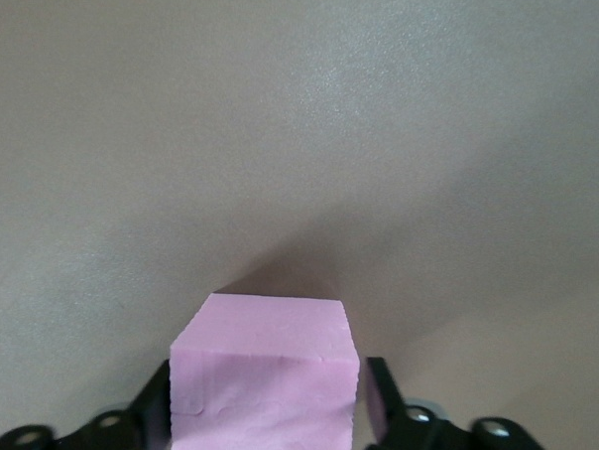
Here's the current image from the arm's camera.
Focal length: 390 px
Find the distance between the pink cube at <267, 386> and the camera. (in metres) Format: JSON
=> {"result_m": 0.119}
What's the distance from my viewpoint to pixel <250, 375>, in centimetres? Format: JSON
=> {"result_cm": 11.9}
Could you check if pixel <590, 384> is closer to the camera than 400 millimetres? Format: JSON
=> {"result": true}
